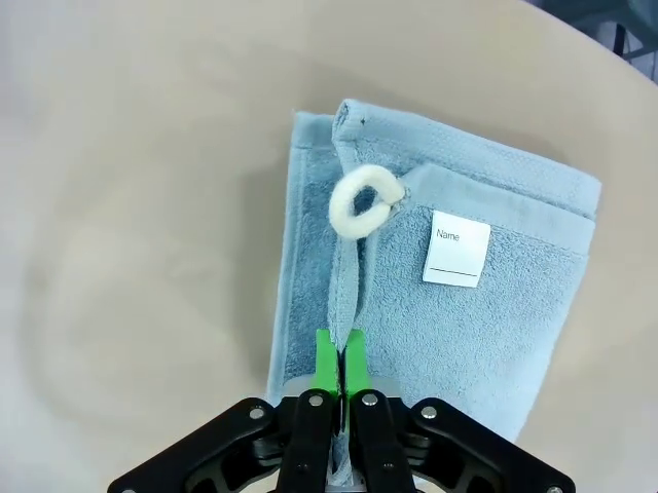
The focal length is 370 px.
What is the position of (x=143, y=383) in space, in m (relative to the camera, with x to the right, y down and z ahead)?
(-0.120, 0.083, 0.208)

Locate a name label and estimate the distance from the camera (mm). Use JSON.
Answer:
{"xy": [455, 249], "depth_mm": 159}

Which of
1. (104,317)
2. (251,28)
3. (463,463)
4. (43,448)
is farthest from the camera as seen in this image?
(43,448)

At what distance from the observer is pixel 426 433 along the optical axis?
9.0cm

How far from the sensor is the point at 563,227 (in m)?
0.156

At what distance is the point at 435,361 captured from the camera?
6.93 inches

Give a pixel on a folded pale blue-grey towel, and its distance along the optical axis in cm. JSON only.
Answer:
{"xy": [473, 339], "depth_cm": 17.4}

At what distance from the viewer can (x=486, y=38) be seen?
0.156 m

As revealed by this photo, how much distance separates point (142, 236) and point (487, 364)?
193 millimetres

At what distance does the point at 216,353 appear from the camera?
20.2cm

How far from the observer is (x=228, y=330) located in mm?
198

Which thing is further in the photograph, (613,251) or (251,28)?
(613,251)

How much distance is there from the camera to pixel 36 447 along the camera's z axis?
0.232m

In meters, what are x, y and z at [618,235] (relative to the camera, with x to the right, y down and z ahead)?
(0.192, -0.012, 0.195)

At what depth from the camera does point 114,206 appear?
0.563 ft

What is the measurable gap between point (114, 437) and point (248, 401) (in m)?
0.209

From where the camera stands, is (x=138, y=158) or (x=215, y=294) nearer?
(x=138, y=158)

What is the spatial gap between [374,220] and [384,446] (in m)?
0.083
